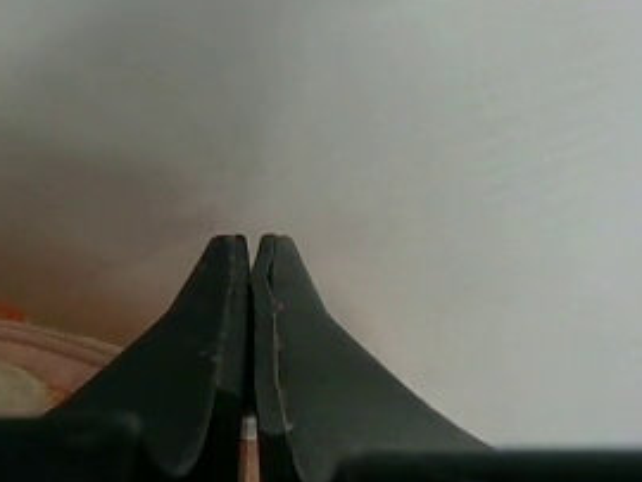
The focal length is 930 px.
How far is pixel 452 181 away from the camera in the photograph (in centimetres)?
16.2

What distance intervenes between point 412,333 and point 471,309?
1.3cm

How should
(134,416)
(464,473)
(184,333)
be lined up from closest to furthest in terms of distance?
(464,473) < (134,416) < (184,333)

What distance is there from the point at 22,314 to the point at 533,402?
0.370 feet

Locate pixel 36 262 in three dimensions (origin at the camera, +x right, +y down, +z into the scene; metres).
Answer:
(-0.053, 0.004, 0.171)

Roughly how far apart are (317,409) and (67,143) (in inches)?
3.34

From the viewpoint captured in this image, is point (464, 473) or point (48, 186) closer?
point (464, 473)

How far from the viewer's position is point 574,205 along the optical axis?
0.554 feet

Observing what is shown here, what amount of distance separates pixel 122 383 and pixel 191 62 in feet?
0.214

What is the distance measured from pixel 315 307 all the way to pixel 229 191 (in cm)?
5.2

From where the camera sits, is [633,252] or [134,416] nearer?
[134,416]

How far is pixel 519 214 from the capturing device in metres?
0.169

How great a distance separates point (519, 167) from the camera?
0.528 feet

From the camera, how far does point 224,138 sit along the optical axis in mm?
152

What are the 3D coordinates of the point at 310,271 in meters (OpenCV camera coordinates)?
(-0.002, 0.006, 0.177)

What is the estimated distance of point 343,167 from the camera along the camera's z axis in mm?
158

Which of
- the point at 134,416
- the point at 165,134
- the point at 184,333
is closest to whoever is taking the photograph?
the point at 134,416

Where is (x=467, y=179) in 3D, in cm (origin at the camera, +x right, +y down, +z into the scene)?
(2.5, -1.1, 16.2)

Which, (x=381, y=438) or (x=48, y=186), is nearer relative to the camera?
(x=381, y=438)

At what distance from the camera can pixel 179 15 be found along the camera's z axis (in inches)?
5.24

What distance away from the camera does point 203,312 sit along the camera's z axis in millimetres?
109

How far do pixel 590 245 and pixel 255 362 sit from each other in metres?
0.098

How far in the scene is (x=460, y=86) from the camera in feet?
0.482
